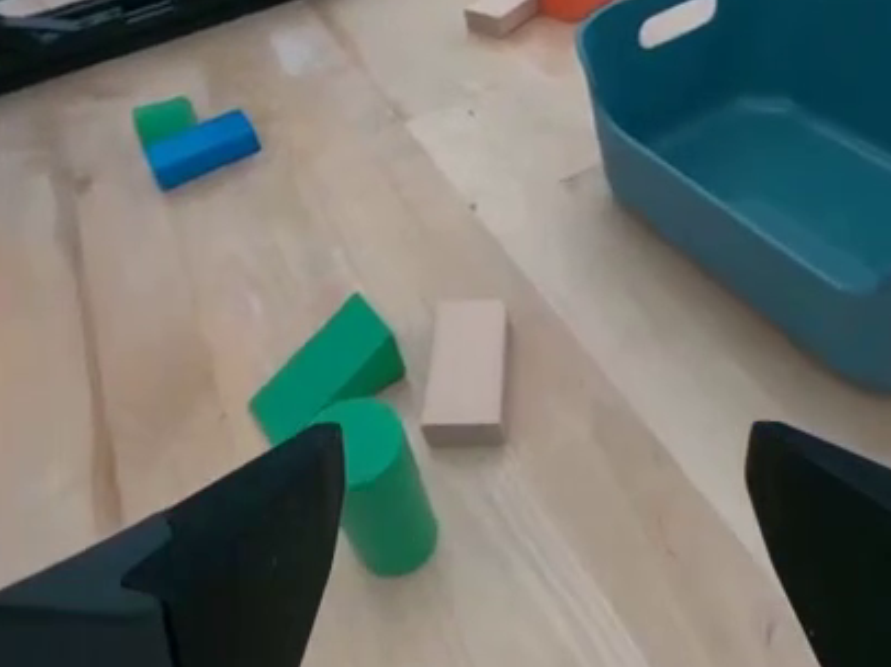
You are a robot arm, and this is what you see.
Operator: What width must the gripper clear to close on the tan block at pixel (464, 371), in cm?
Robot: Approx. 2.9cm
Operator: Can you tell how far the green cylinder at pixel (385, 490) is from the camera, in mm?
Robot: Approx. 198mm
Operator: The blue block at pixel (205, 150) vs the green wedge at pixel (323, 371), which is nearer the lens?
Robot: The green wedge
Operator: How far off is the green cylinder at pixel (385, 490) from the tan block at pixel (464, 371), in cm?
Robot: Approx. 7.9cm
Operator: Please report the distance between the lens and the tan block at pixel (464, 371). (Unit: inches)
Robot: Approx. 10.6in
